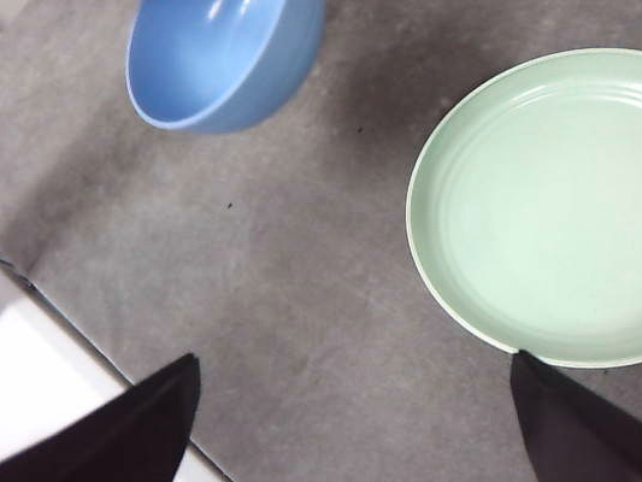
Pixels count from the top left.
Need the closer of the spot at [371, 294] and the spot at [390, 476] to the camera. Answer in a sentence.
That's the spot at [390, 476].
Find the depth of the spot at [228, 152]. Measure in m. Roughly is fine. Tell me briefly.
About 0.47 meters.
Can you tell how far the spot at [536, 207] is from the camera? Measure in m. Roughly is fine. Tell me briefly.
Roughly 0.33 meters.
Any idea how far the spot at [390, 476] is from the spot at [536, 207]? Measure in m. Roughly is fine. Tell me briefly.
~0.18 meters
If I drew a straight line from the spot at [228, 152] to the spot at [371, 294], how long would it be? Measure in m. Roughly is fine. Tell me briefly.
roughly 0.19 meters
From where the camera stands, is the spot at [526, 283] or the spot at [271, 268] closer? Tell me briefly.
Closer: the spot at [526, 283]
